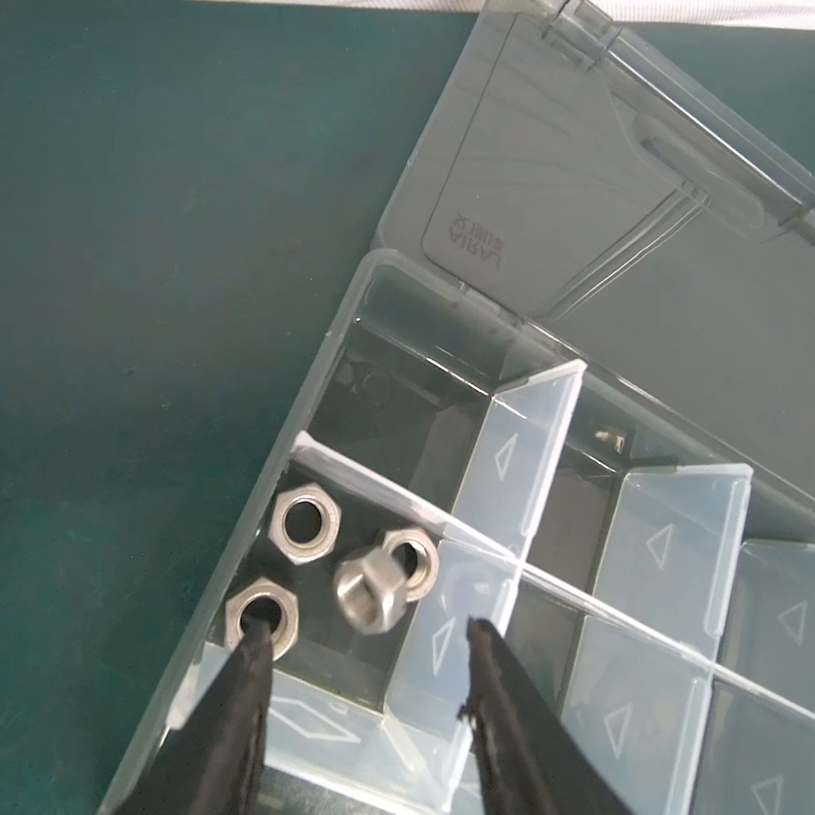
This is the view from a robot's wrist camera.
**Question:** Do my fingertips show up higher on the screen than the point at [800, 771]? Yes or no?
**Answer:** Yes

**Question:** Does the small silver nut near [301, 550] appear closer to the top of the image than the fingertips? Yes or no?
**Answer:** Yes

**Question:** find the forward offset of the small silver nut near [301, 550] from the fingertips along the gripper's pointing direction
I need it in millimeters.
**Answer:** 57 millimeters

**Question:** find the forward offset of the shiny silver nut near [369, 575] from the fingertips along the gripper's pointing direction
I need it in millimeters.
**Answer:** 53 millimeters

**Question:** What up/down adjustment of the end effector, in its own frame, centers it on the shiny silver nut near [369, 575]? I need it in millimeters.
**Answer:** 35 millimeters down

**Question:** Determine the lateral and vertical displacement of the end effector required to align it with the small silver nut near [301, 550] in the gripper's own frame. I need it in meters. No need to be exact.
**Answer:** 0.02 meters left, 0.03 meters down

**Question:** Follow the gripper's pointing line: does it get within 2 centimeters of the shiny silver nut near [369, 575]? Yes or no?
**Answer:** No

